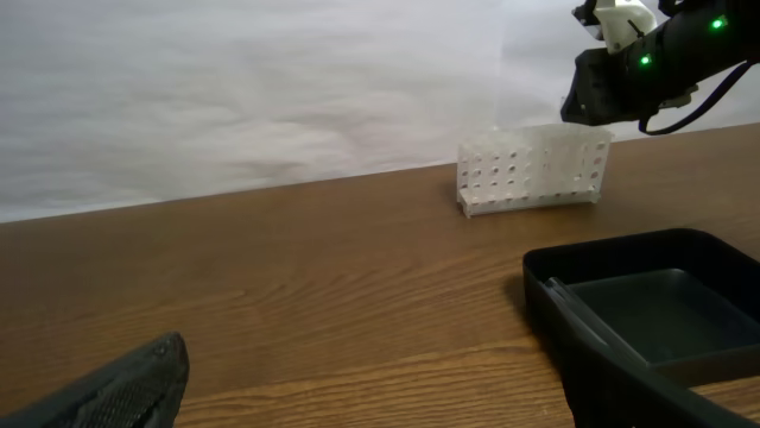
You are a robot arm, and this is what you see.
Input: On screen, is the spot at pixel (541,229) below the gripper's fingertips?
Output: No.
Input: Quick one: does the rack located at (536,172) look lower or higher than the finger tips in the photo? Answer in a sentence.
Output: In the photo, the rack located at (536,172) appears higher than the finger tips.
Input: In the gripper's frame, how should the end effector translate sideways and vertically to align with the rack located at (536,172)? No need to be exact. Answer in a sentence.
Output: You'd move 18 centimetres to the right and 9 centimetres down.
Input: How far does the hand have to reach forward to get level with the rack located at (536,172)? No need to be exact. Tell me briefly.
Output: 39 centimetres or so.
